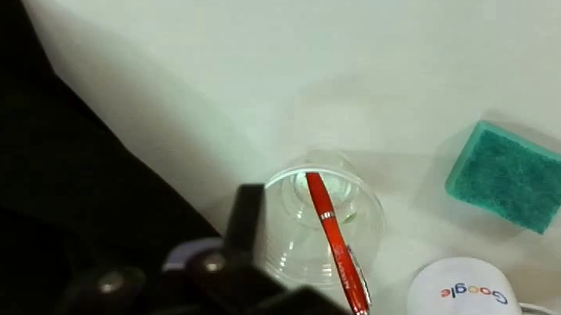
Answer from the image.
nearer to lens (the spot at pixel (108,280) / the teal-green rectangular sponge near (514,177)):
spot at pixel (108,280)
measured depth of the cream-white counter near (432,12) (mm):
395
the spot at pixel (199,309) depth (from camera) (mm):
112
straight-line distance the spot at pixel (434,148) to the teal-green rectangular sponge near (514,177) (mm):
61
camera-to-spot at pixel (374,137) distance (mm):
436
